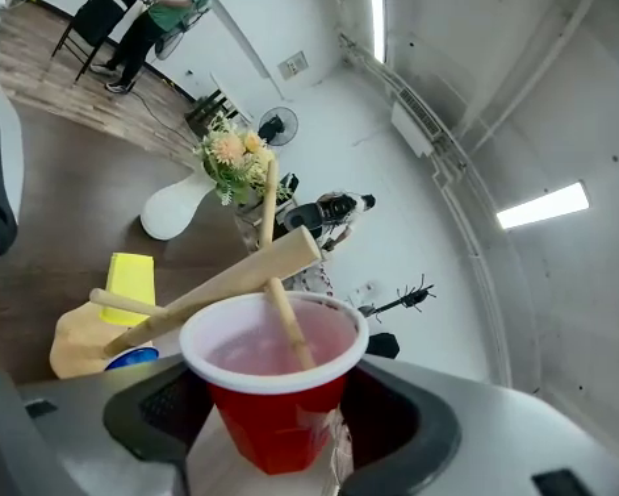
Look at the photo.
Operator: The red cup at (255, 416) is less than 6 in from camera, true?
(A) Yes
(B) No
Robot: (A)
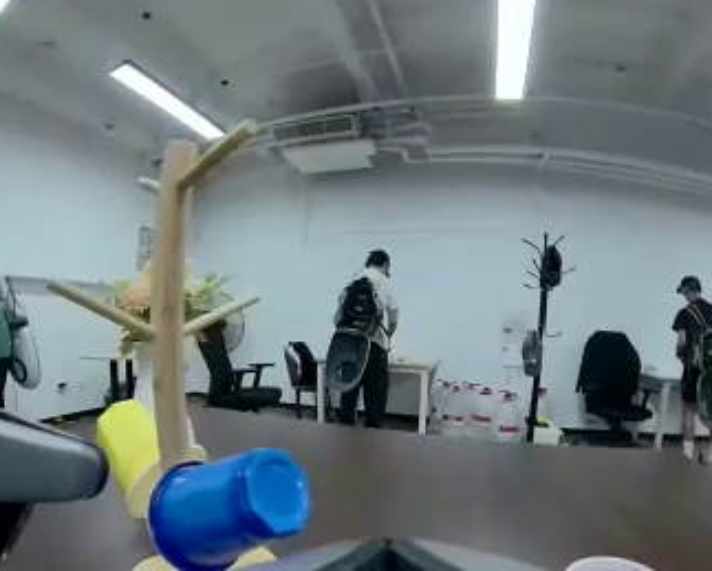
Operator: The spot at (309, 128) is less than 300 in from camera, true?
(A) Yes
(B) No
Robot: (A)
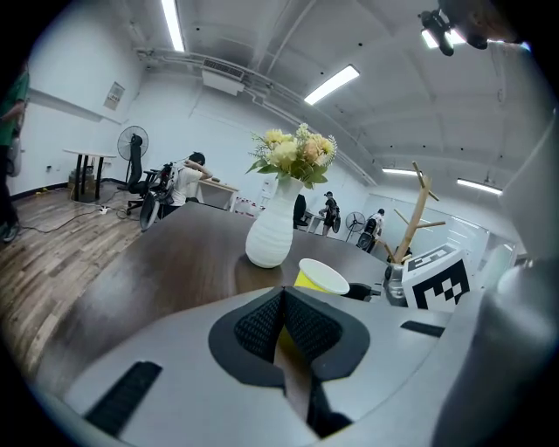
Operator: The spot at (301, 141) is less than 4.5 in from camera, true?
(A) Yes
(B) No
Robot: (B)
